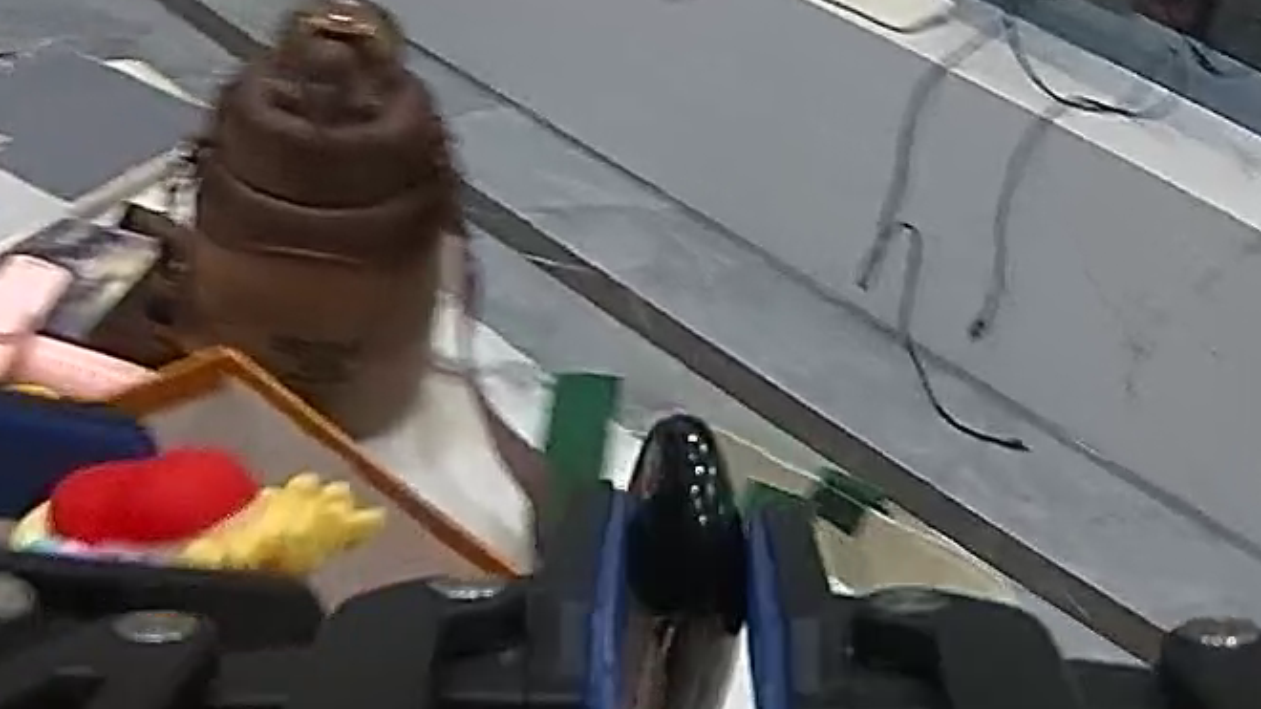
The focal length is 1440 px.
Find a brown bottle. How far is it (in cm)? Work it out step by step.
Location: (329, 190)
Endpoints: (195, 185), (447, 234)
Size in the image = √((447 − 195)² + (234 − 185)²) = 257 px
Physical size ≈ 10.1 cm
Depth = focal length × physical size / size in the image = 1440 × 10.1 / 257 = 56.6 cm
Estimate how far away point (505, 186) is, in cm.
167.5
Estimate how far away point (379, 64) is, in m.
0.543
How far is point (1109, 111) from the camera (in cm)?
144.3
